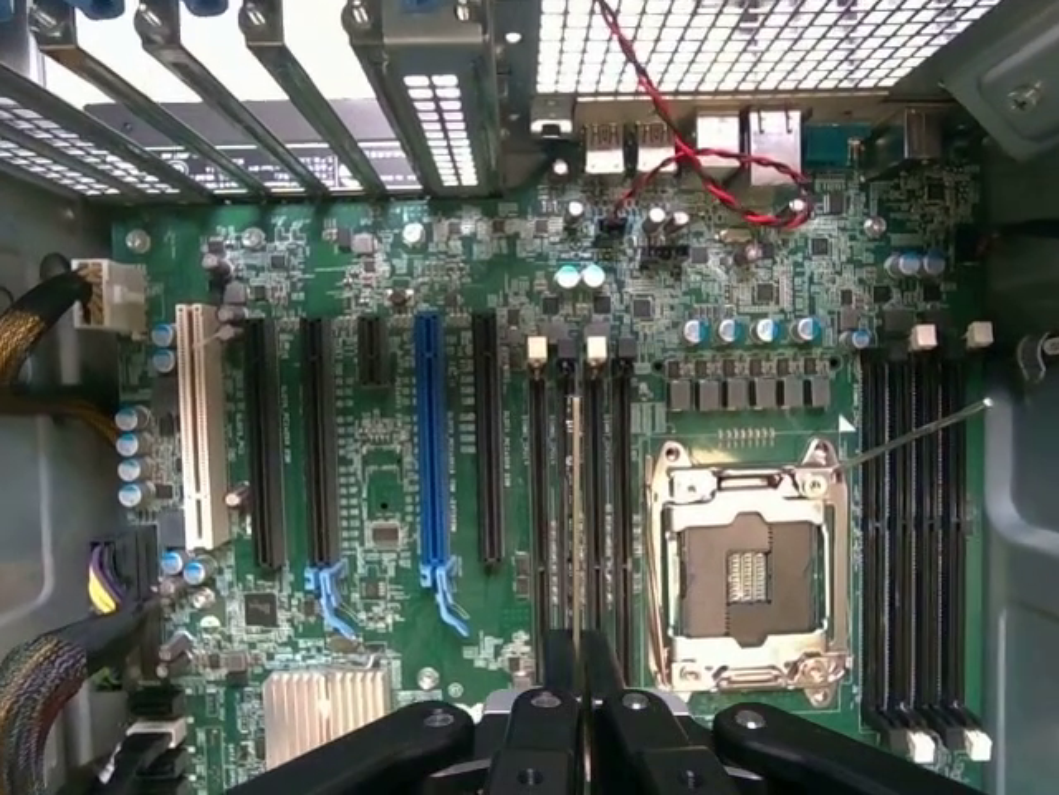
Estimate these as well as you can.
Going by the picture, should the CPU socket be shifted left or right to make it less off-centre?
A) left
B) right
A)
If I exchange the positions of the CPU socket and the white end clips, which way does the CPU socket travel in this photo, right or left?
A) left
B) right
A)
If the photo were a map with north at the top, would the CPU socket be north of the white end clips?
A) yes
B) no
B)
